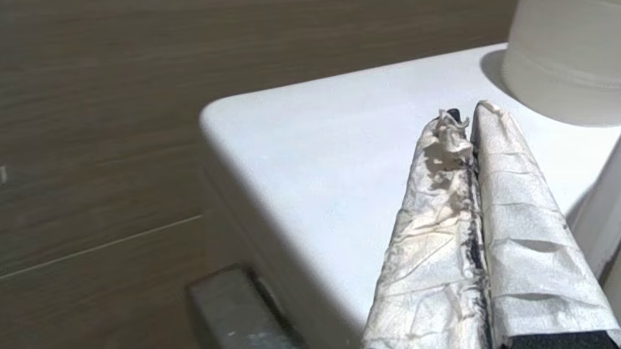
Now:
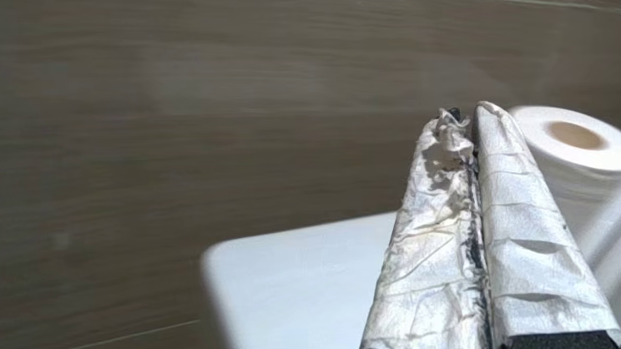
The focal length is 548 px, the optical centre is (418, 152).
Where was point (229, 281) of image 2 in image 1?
[236, 139]
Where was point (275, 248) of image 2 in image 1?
[283, 97]
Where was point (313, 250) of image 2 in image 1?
[328, 95]
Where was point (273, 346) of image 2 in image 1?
[308, 197]
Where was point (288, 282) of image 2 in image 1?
[308, 130]
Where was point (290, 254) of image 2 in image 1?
[301, 101]
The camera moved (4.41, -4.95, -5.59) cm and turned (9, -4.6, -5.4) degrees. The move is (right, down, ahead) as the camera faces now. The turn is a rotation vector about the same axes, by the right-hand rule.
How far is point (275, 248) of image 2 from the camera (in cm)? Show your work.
Same point in image 1: (283, 97)
Lens distortion: small
With the camera's turn undone = (283, 97) rotated by (-9, 4.6, 5.4) degrees = (331, 173)
Disparity in y = 173 − 248 = -75 px
Pixels from centre = 173 − 152 = 21 px
Depth = (focal length × move down − pixels from centre × move ahead) ÷ disparity = (548 × (-4.95) − 21 × (-5.59)) ÷ (-75) = (-2712.6 − (-117.39)) ÷ (-75) = -2595.21 ÷ (-75) = 34.6 cm
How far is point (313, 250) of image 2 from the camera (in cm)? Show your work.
Same point in image 1: (328, 95)
Lens distortion: small
With the camera's turn undone = (328, 95) rotated by (-9, 4.6, 5.4) degrees = (375, 175)
Disparity in y = 175 − 250 = -75 px
Pixels from centre = 175 − 152 = 23 px
Depth = (focal length × move down − pixels from centre × move ahead) ÷ disparity = (548 × (-4.95) − 23 × (-5.59)) ÷ (-75) = (-2712.6 − (-128.57)) ÷ (-75) = -2584.03 ÷ (-75) = 34.5 cm
